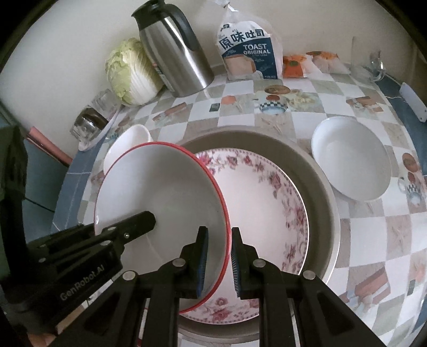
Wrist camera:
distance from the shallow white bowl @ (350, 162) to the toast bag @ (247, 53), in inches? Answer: approx. 10.9 inches
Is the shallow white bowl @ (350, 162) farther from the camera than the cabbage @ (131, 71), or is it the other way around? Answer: the cabbage
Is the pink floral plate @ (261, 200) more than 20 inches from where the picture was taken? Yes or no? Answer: no
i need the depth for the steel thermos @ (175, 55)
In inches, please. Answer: approx. 10.4 inches
